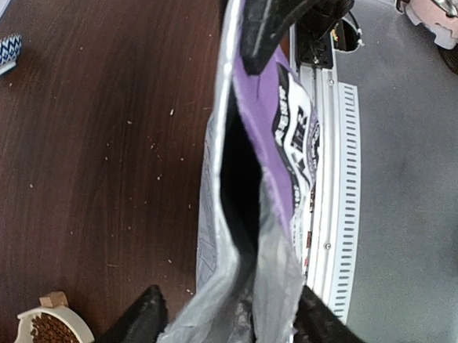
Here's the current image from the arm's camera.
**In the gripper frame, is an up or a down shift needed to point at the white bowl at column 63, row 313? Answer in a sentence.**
Move the gripper down.

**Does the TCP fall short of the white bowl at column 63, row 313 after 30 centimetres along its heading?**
No

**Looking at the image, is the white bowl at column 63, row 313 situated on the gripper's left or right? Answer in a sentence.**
The white bowl at column 63, row 313 lies to the gripper's left.

